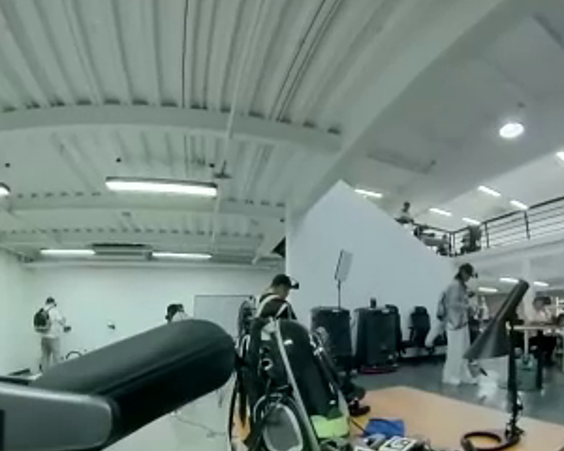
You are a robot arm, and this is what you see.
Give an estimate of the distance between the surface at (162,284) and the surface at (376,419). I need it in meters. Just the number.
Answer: 4.66
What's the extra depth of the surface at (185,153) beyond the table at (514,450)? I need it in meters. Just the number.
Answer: 2.72
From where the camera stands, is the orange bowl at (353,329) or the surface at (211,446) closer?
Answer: not in view
